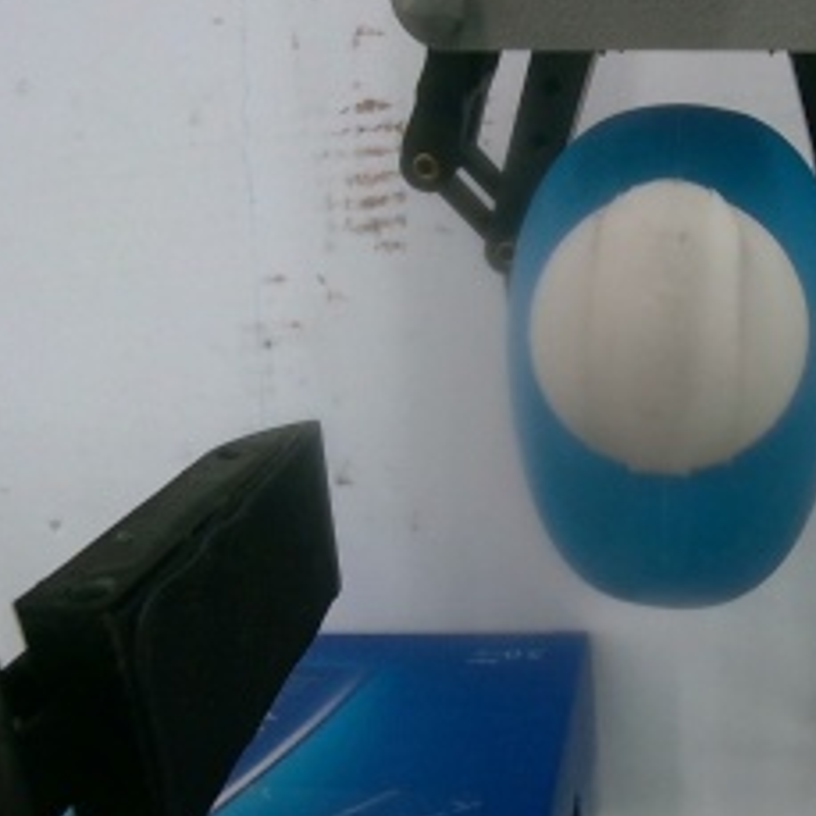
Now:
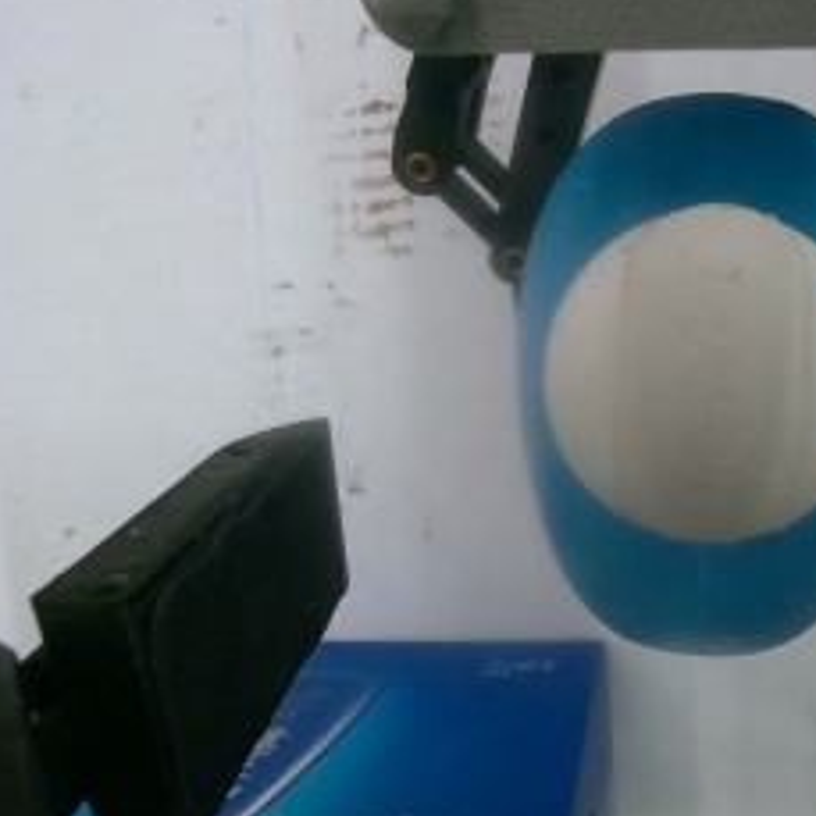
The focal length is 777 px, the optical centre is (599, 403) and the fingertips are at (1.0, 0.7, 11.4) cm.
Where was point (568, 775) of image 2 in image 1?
[553, 753]
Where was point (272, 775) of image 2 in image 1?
[258, 754]
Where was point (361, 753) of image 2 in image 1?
[347, 734]
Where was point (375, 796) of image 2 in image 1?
[360, 772]
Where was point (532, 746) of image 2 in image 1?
[518, 728]
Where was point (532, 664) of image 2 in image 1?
[518, 653]
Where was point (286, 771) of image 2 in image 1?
[272, 751]
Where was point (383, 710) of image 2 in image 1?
[369, 695]
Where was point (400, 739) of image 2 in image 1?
[387, 721]
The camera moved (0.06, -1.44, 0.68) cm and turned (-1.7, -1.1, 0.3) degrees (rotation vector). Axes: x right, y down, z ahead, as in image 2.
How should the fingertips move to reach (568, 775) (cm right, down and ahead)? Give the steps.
Same point in image 1: (553, 753)
Lens distortion: small
Without the rotation = (553, 753) rotated by (1.7, 1.1, -0.3) degrees = (570, 726)
Parallax in y = 726 - 775 = -49 px
Pixels from centre = 726 - 403 = 323 px
Depth = (focal length × move down - pixels from centre × move ahead) / parallax = (777 × (-1.44) - 323 × 0.68) / (-49) = (-1118.88 - 219.64) / (-49) = -1338.52 / (-49) = 27.3 cm
Right of the camera = (x - centre x) × depth / focal length = (568 - 599) × 27.3 / 777 = -1.1 cm
Down from the camera = (y - centre y) × depth / focal length = (775 - 403) × 27.3 / 777 = 13.1 cm
From the fingertips = (right, down, depth) - fingertips = (-1.1, 13.1, 27.3) - (1.0, 0.7, 11.4) = (-2.1, 12.4, 15.9) cm
Between the fingers? no
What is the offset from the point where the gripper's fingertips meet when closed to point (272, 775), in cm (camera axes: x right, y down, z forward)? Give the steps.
Same point in image 1: (258, 754)
Lens distortion: small
Without the rotation = (258, 754) rotated by (1.7, 1.1, -0.3) degrees = (282, 726)
Parallax in y = 726 - 775 = -49 px
Pixels from centre = 726 - 403 = 323 px
Depth = (focal length × move down - pixels from centre × move ahead) / parallax = (777 × (-1.44) - 323 × 0.68) / (-49) = (-1118.88 - 219.64) / (-49) = -1338.52 / (-49) = 27.3 cm
Right of the camera ≈ -11.6 cm
Down from the camera ≈ 13.2 cm
From the fingertips = (right, down, depth) - fingertips = (-11.6, 13.2, 27.3) - (1.0, 0.7, 11.4) = (-12.6, 12.5, 15.9) cm
Between the fingers? no
